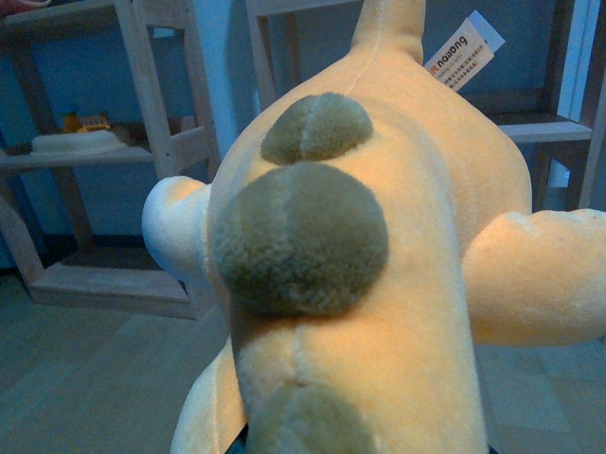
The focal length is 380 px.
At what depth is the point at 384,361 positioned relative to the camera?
0.194 feet

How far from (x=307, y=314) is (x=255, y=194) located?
0.074ft

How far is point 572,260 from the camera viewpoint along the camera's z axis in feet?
0.355

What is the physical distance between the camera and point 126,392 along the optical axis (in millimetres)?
842

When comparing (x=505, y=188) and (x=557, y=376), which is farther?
(x=557, y=376)

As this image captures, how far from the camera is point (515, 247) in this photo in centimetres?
11.1

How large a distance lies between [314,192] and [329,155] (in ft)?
0.043

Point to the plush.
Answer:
[417, 285]

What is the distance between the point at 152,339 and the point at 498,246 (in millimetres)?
1031

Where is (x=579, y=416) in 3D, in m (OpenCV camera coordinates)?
(0.515, 0.347, 0.699)

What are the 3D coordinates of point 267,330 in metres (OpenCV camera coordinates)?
(-0.006, 0.017, 0.064)

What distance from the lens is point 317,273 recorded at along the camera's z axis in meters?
0.061

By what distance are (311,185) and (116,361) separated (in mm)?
1039

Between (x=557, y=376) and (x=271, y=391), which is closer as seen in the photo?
(x=271, y=391)

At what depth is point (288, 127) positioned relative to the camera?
7.5 cm

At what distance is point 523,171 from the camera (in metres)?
0.134

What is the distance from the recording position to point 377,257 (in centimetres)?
6.3

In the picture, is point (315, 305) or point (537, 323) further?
point (537, 323)
